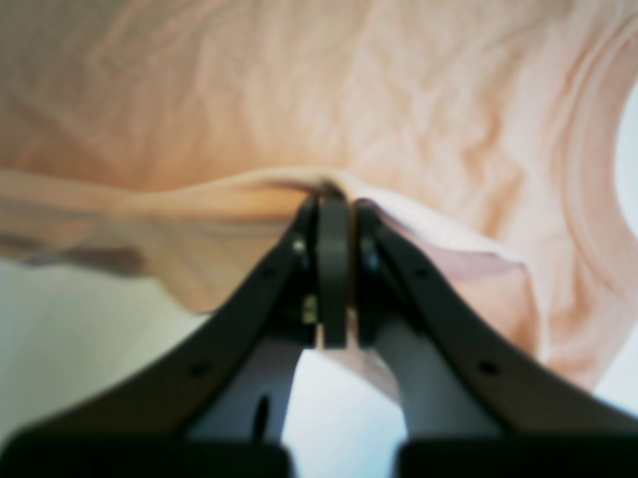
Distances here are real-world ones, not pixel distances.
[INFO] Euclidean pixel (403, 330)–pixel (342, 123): 7.7 inches
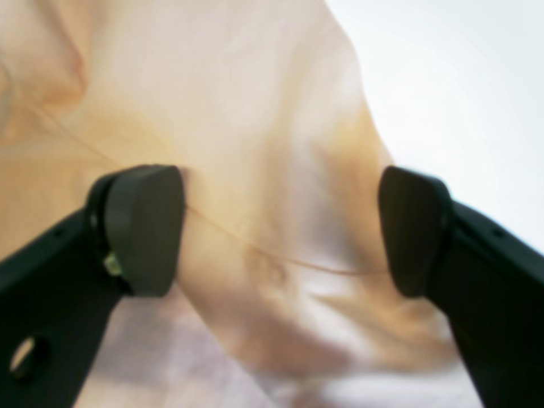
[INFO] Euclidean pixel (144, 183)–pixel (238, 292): 1.7 inches
